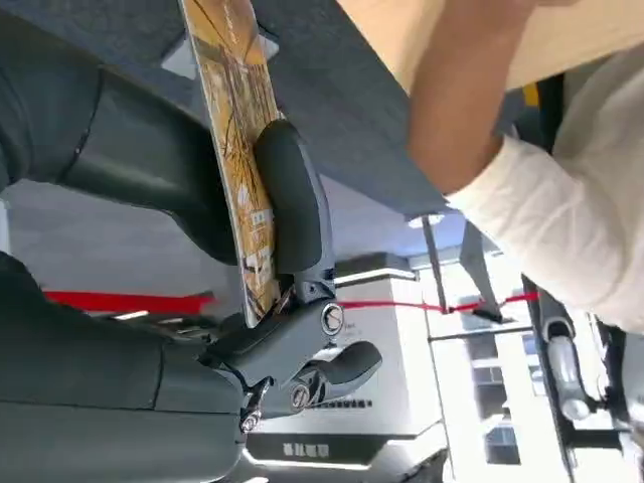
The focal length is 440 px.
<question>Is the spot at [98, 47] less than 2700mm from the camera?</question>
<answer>Yes.</answer>
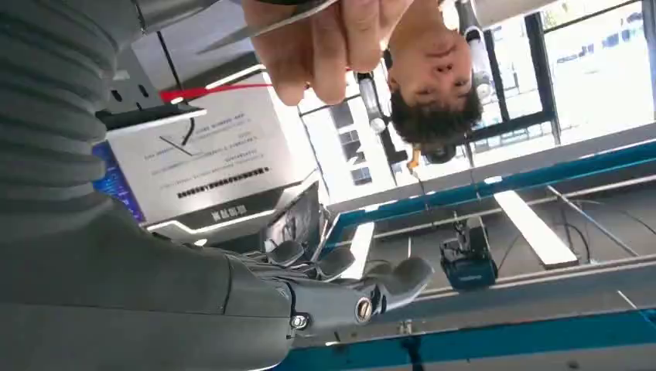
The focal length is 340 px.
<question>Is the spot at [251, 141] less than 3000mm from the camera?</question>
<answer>No.</answer>
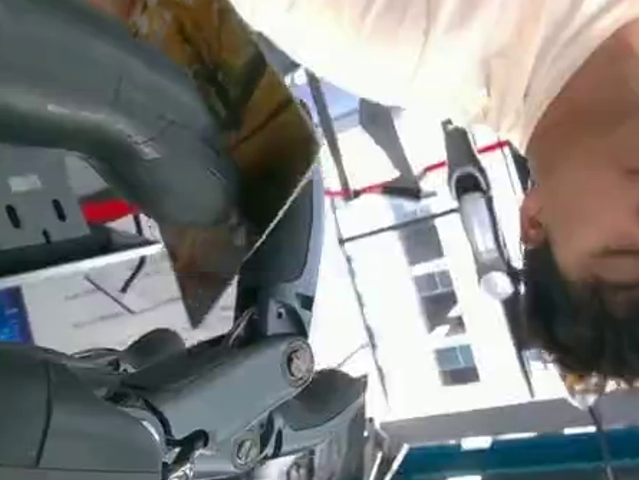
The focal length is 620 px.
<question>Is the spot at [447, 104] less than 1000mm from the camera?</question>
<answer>Yes.</answer>
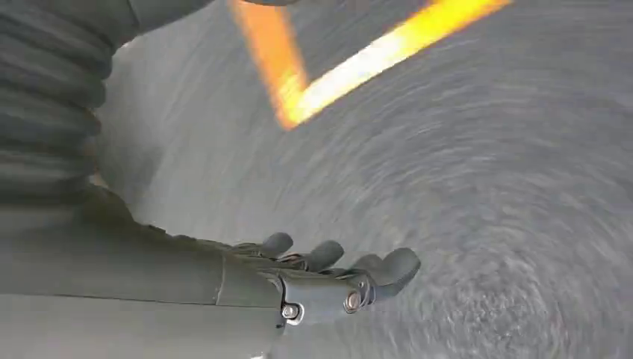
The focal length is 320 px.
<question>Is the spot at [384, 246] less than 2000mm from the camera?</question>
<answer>Yes.</answer>
